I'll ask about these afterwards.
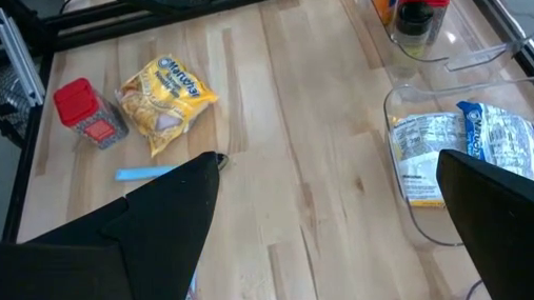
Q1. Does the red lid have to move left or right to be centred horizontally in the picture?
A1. right

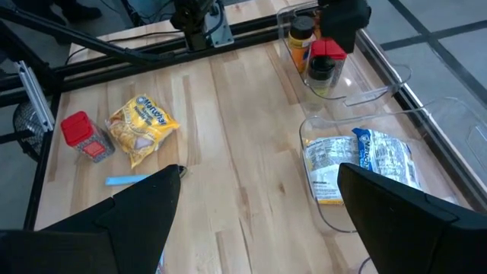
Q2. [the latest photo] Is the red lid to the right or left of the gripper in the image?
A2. left

